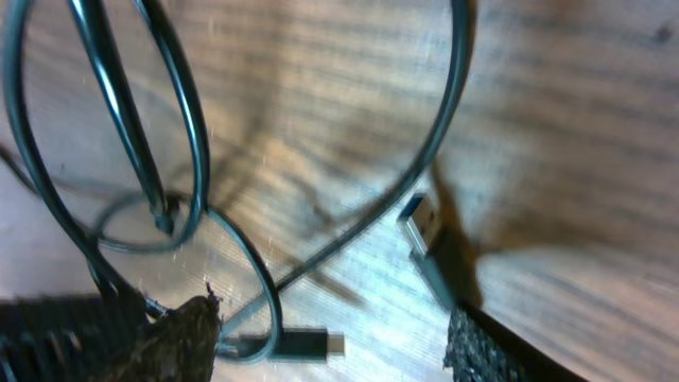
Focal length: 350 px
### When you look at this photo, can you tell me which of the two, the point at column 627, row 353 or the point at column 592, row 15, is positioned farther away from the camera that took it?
The point at column 627, row 353.

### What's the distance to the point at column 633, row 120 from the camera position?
Approximately 7.5 centimetres.

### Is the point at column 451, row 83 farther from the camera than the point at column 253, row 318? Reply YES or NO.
NO.

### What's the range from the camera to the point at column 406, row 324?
Approximately 13.0 centimetres.

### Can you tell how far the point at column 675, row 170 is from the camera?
Approximately 7.6 centimetres.

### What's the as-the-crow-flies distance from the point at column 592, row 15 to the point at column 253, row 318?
Approximately 17.4 centimetres.

